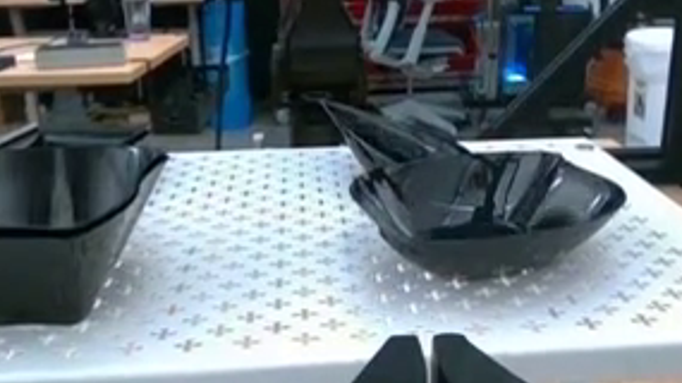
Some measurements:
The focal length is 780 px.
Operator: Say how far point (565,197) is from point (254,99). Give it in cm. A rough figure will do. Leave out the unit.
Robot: 491
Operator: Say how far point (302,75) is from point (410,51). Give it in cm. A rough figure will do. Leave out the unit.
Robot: 351
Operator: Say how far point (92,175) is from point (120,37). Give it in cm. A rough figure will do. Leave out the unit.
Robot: 232
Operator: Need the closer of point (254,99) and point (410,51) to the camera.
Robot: point (410,51)
